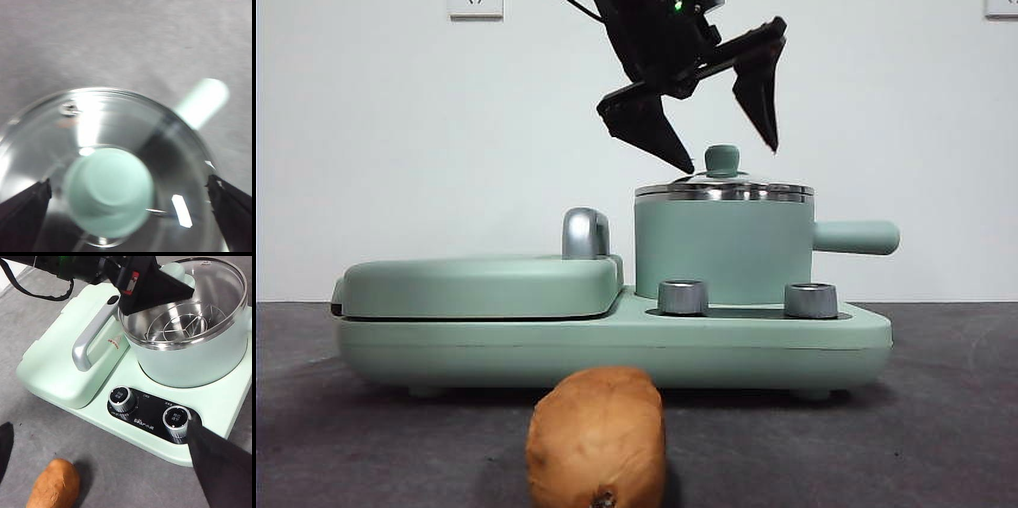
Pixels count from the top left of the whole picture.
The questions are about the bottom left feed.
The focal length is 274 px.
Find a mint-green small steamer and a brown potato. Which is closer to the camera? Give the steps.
Mint-green small steamer: at (193, 356), depth ≈ 31.5 cm
Brown potato: at (53, 487), depth ≈ 36.1 cm
Compare the depths: 31.5 < 36.1
Closer: mint-green small steamer
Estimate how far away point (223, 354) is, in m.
0.326
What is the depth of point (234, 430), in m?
0.362
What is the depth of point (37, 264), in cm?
29.0
